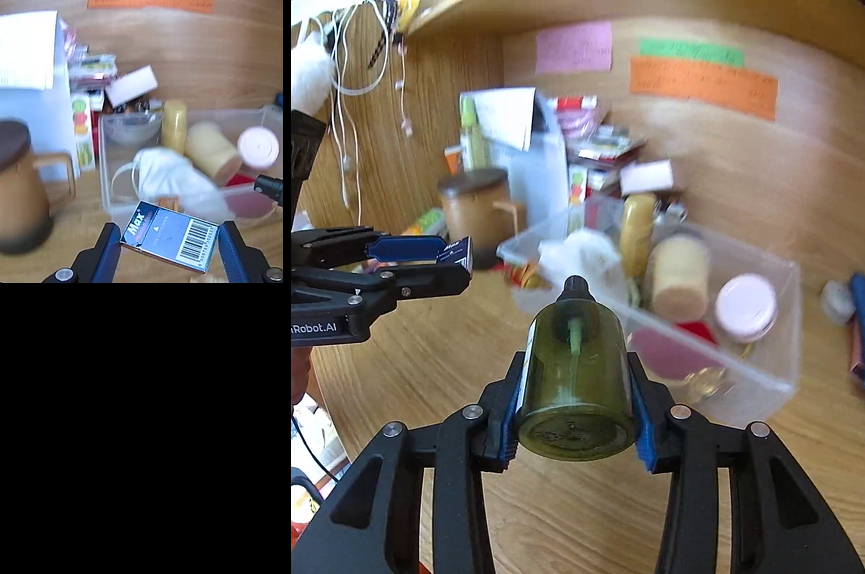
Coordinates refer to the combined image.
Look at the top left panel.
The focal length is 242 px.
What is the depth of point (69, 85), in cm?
25.5
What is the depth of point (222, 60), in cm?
42.0
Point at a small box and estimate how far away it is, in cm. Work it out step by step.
Pixel: (171, 236)
Endpoints: (128, 223), (213, 250)
Apparent span = sqrt((213 - 128)^2 + (250 - 223)^2) = 89 px
Real span: about 4.6 cm
Distance = focal length * real span / apparent span = 242 * 4.6 / 89 = 12.5 cm
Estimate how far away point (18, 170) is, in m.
0.167
